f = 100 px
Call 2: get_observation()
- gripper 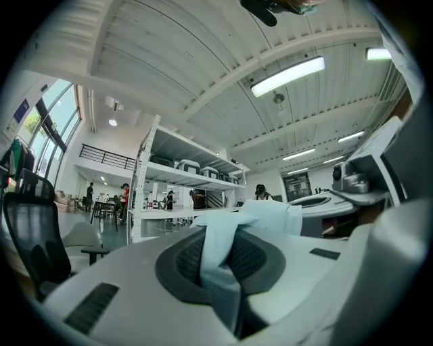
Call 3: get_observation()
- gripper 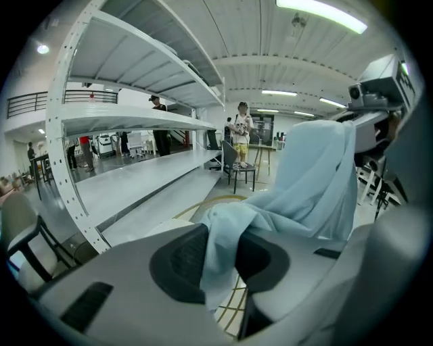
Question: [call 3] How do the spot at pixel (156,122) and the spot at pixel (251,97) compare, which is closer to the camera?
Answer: The spot at pixel (156,122)

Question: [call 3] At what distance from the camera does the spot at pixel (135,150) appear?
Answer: 3.06 metres

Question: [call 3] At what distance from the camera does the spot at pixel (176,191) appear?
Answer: 1.32 metres

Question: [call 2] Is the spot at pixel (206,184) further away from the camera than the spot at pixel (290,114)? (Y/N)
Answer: N

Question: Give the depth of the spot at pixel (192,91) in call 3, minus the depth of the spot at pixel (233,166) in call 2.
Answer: -1.11 metres

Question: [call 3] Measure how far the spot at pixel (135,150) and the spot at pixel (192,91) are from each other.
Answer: 3.31 metres

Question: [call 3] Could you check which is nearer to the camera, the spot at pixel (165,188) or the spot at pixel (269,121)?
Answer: The spot at pixel (165,188)

